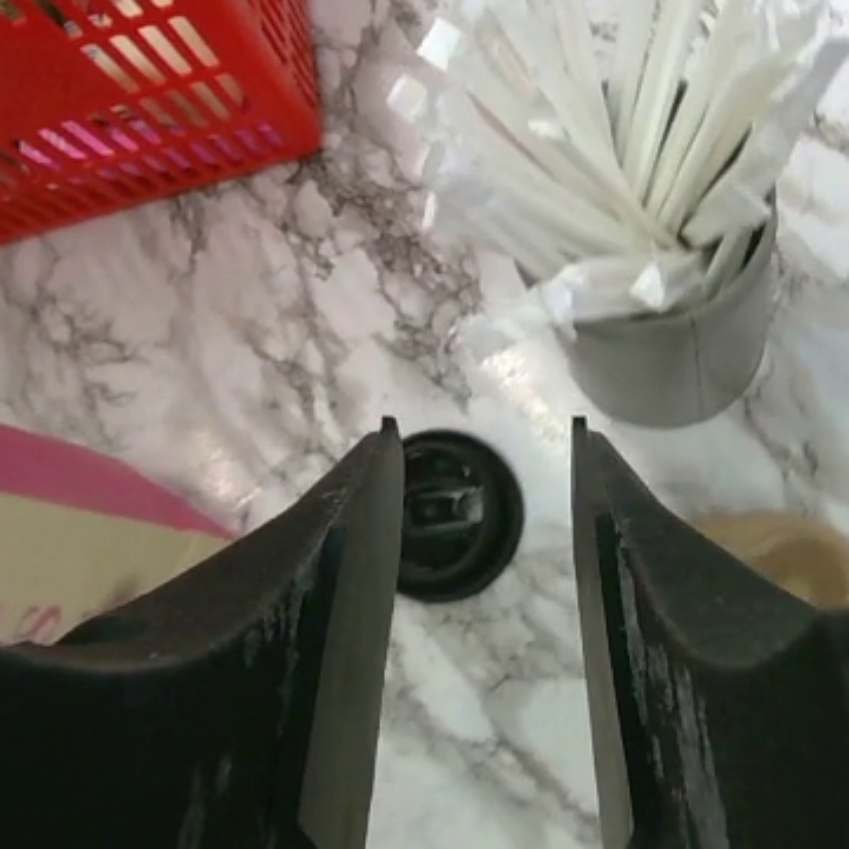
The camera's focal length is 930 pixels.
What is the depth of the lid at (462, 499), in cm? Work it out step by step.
True span ≈ 8.3 cm
Edges: (459, 599), (464, 434)
Span in pixels = √((464 - 459)² + (599 - 434)²) = 165 px
Depth = focal length × true span / span in pixels = 930 × 8.3 / 165 = 46.8 cm
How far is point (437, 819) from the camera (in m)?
0.439
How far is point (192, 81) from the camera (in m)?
0.474
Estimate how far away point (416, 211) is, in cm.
55.2
